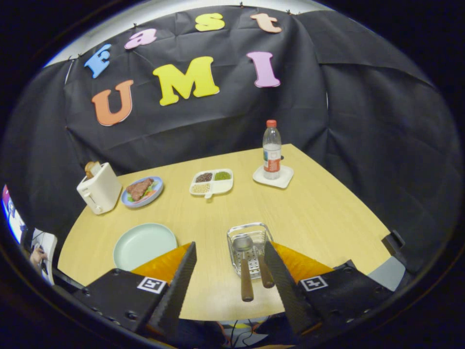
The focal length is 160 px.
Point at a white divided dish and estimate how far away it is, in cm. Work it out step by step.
Location: (211, 183)
Edges: (189, 187), (233, 180)
Size in the image = √((233 − 189)² + (187 − 180)²) = 45 px
Physical size ≈ 16.5 cm
Distance = focal length × physical size / size in the image = 160 × 16.5 / 45 = 58.7 cm
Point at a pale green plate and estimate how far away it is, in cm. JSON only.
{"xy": [145, 244], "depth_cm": 33.9}
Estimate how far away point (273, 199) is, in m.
0.462
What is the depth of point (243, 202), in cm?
47.2
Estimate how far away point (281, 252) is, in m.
0.112
